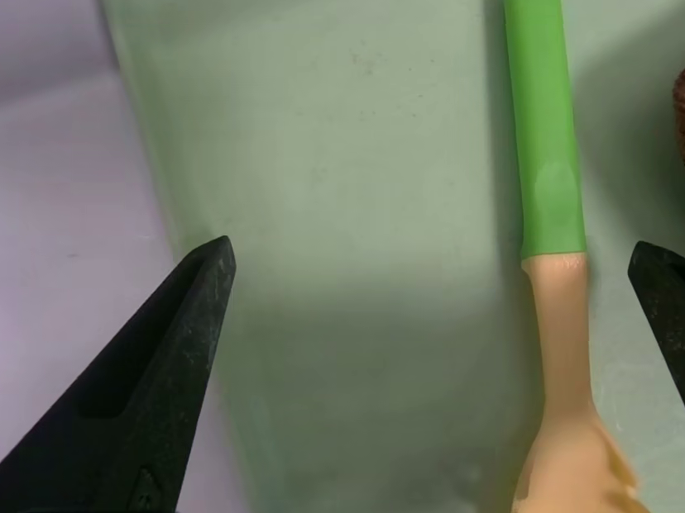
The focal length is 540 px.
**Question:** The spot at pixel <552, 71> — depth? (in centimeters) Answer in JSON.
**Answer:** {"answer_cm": 12.6}

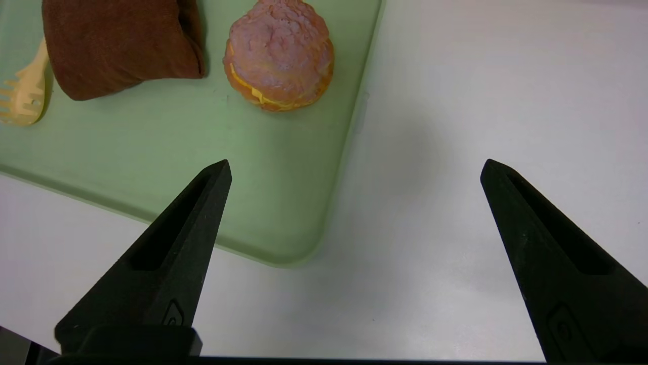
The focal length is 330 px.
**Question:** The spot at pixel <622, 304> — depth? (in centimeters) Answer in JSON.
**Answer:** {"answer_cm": 6.4}

